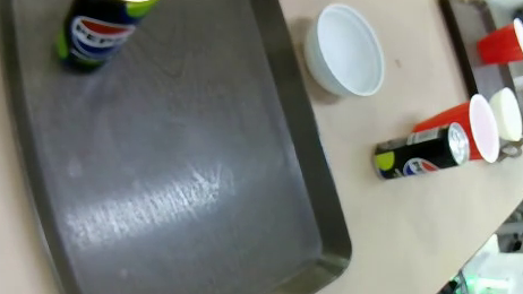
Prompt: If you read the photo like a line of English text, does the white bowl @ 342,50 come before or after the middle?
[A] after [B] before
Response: A

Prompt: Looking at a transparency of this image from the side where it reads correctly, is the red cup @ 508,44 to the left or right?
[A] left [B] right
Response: B

